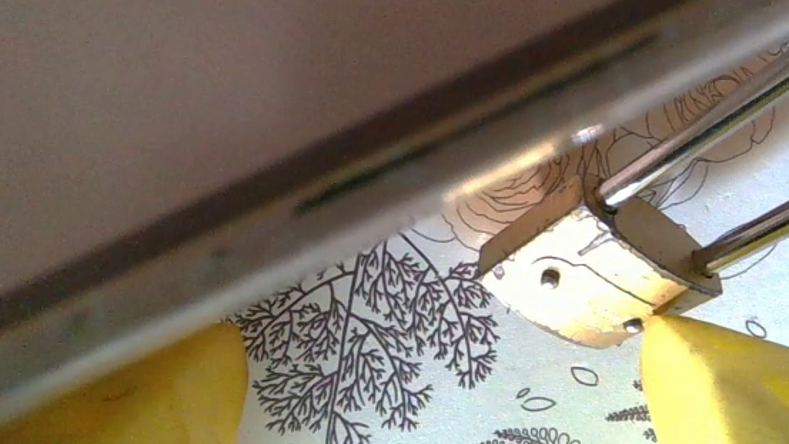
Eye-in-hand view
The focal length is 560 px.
- In the wrist-mounted camera's picture, how far above or below the tool's aim does the padlock near (594, 261) appear?
- 1.8 cm up
- Work out how far left or right the padlock near (594, 261) is from the claw.
[1] 2.3 cm right
[2] 2.3 cm left
- [1]
